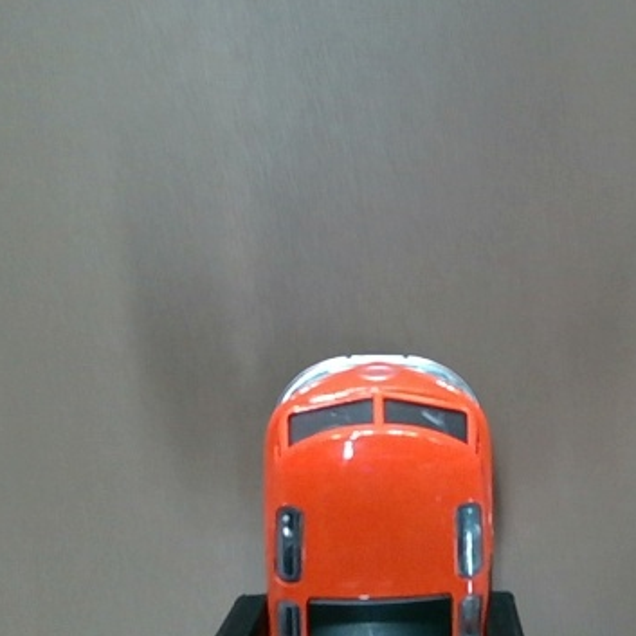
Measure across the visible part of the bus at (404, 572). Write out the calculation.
True size ~ 4.3 cm
Opposite edges: (267, 572), (489, 572)
Size in pixels = 489 - 267 = 222 px
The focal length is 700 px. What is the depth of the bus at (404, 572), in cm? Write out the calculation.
Depth = focal length * true size / size in pixels = 700 * 4.3 / 222 = 13.6 cm
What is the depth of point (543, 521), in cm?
18.4
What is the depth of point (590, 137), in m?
0.179
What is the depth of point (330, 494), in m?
0.129
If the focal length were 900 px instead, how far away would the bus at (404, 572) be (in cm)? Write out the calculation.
Depth = focal length * true size / size in pixels = 900 * 4.3 / 222 = 17.4 cm
